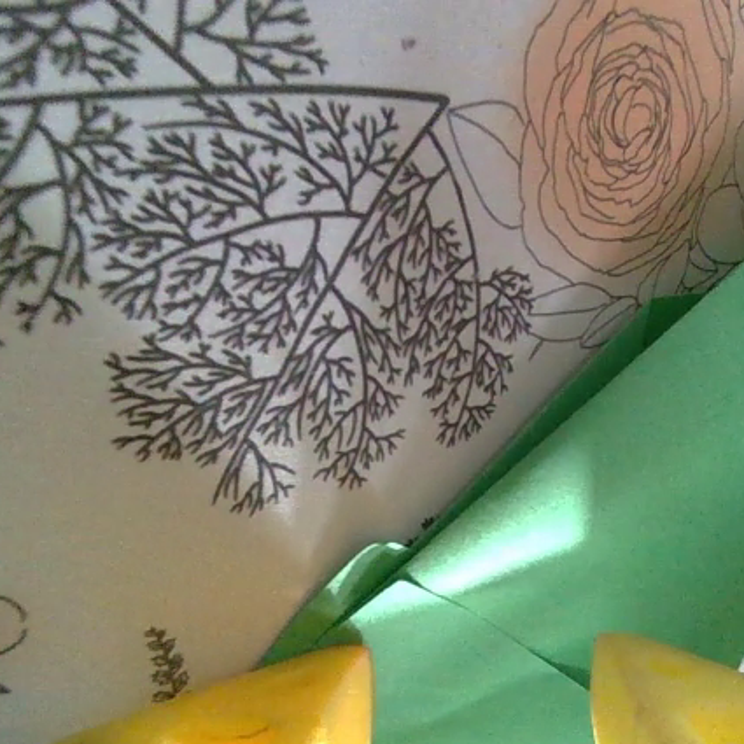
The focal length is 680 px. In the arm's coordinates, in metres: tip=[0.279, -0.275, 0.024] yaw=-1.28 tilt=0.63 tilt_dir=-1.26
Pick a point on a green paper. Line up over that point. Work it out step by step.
Green paper: pixel (664, 520)
Spot straight below the gripper: (460, 651)
Error right in the picture ≈ 0.032 m
Error up in the picture ≈ 0.015 m
Picture right, in the arm's axes = (cos(yaw), sin(yaw)) = (cos(-1.28), sin(-1.28)) = (0.287, -0.958)
Picture up, in the arm's axes = (-sin(yaw), cos(yaw)) = (0.958, 0.287)
Move = error right × picture right + error up × picture up = 0.032 × (0.287, -0.958) + 0.015 × (0.958, 0.287) = (0.024, -0.026) m
New position = tip + move = (0.279, -0.275) + (0.024, -0.026) = (0.303, -0.301) m
Length of the move = √(0.024² + (-0.026)²) = 0.035 m
Lined up to begin with (within 0.02 m)? 0.035 ≥ 0.02, so no
